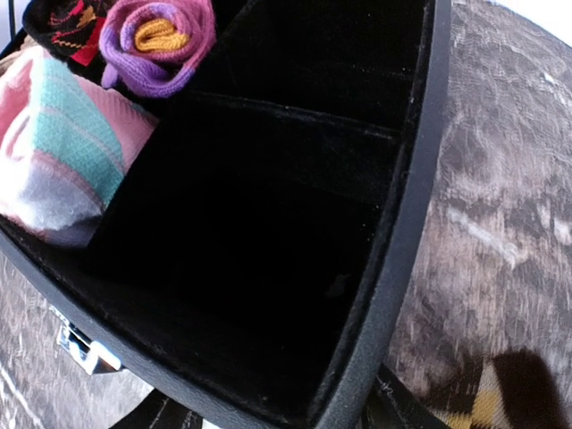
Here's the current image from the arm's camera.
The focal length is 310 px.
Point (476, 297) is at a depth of 4.3 in.
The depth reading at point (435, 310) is 4.4 in.
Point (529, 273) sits 4.2 in from the camera.
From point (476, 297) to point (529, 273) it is 1.2 in.
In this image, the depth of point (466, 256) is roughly 4.6 in.
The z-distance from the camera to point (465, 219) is 4.8 in.
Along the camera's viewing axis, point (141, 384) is 5.0 in out.
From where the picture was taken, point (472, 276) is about 4.4 in away.
